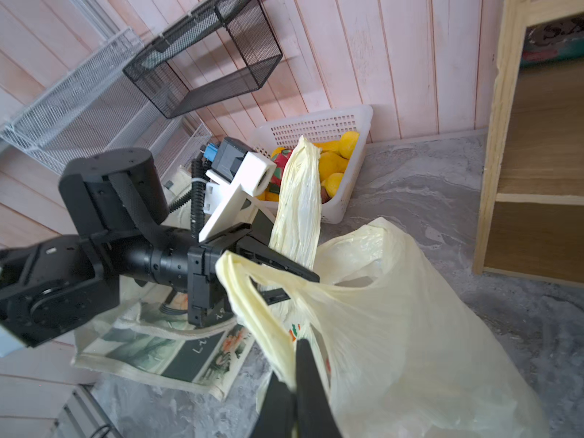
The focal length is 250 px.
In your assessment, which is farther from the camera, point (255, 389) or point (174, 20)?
point (174, 20)

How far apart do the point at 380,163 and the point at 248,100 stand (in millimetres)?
396

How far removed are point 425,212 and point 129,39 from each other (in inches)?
29.75

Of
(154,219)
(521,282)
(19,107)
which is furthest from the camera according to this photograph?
(19,107)

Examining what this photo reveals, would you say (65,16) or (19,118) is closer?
(19,118)

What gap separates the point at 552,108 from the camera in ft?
0.82

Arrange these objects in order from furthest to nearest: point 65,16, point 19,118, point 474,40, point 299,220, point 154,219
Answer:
point 65,16 > point 19,118 > point 474,40 > point 154,219 > point 299,220

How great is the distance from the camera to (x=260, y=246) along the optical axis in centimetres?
22.2

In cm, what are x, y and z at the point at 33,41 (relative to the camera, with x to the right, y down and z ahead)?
(-57.2, -37.1, 53.2)

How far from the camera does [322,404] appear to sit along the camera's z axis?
0.07m

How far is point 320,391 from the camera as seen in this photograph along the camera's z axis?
0.07 metres

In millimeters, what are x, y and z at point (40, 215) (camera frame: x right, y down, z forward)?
(-578, -7, 559)

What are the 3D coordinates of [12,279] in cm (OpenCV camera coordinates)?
(-23.1, 4.6, 20.2)

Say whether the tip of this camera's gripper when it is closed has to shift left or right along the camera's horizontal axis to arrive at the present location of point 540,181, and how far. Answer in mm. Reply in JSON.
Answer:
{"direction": "right", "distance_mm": 223}

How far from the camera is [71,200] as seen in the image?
0.19 metres

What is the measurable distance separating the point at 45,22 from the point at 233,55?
42.4cm

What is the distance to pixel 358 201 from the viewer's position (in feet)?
1.71

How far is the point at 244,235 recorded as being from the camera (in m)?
0.23

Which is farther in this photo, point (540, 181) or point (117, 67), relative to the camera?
point (117, 67)

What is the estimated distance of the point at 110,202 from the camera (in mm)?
199

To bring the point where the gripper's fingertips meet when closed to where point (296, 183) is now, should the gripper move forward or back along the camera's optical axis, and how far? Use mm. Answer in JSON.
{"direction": "forward", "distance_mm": 97}

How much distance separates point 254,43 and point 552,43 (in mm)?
498

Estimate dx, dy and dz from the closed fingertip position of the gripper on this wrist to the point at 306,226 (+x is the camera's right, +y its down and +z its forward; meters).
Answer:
(0.013, -0.044, 0.109)

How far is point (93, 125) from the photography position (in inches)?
21.81

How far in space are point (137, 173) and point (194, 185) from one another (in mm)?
44

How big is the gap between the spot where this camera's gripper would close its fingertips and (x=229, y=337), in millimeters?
370

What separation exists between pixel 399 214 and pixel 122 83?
693mm
